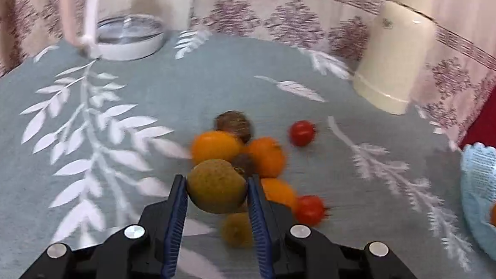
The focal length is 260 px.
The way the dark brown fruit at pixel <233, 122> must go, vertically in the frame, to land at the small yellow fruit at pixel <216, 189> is down.
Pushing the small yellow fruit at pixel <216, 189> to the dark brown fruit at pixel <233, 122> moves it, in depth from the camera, farther
